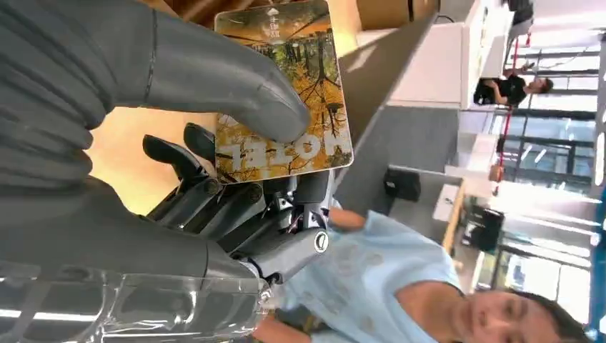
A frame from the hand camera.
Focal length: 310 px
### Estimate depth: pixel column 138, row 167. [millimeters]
Estimated at 370 mm.

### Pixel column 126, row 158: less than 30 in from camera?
Yes.

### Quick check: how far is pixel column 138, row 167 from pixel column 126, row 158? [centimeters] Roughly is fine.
My estimate is 2 cm.

